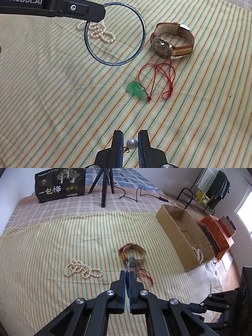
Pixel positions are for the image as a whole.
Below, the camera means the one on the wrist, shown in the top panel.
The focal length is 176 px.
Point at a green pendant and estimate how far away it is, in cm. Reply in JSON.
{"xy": [137, 90], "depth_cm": 20.5}
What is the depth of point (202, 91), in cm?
19.4
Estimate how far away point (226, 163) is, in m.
0.150
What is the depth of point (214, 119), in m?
0.176
